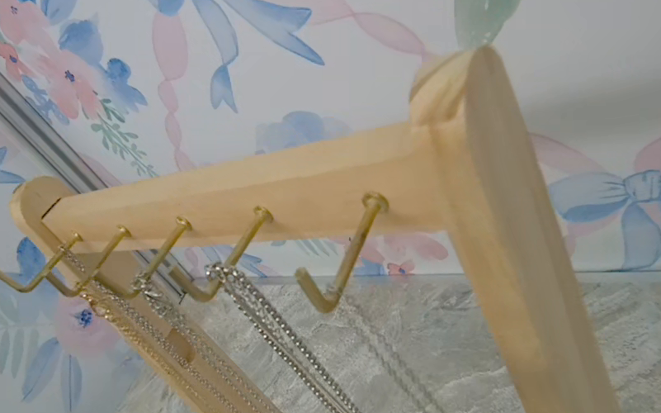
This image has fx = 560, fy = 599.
Find the distance between the point at (502,329) and the point at (484,409). (in metres) Answer in JSON.
=> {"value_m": 0.370}
Find the distance between the point at (438,144) and the point at (4,325). (in metres) Answer in JSON.
=> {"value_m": 0.780}
Find the distance between the point at (429,406) and the point at (202,162). (in metres) Answer in JSON.
=> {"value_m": 0.376}
Which is farther out, the point at (429,406) or the point at (502,329)? Answer in JSON.
=> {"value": "point at (429,406)"}
Looking at this photo, is the point at (4,325) farther from the camera than the point at (438,144)? Answer in JSON.
=> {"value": true}
What's the z-distance of the point at (202,162) from the camera, in metres? Answer in JSON.
=> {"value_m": 0.678}
Camera-wise, the point at (484,409) or the point at (54,86), which is closer? Answer in JSON.
=> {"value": "point at (484,409)"}
